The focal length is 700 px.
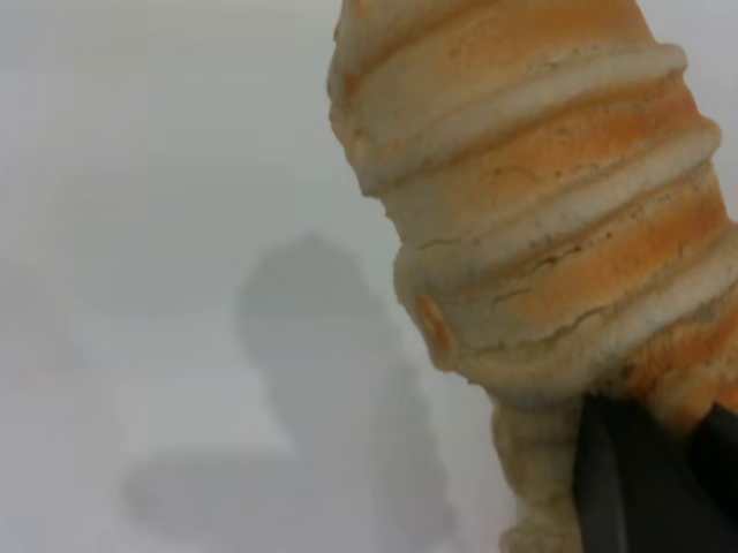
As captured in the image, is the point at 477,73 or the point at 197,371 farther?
the point at 197,371

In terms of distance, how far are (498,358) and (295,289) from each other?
0.761 feet

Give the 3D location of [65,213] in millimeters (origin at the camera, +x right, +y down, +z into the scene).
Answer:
(-142, -33, 325)

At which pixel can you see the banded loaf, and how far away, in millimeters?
[541, 209], 104 millimeters

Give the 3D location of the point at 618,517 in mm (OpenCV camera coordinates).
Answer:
(31, 30, 90)

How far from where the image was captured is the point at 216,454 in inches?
12.02

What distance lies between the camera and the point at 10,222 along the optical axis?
1.048 ft

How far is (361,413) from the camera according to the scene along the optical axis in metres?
0.322

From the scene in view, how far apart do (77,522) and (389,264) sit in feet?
0.577

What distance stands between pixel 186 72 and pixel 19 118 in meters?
0.081

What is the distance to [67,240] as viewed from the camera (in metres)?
0.321

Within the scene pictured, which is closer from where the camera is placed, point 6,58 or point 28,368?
point 28,368

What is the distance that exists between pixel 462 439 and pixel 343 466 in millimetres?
57

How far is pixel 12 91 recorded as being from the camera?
33.9 cm

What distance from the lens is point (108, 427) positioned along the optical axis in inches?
11.82

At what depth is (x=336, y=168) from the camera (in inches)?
14.09

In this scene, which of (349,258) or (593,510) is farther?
(349,258)

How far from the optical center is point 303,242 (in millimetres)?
342
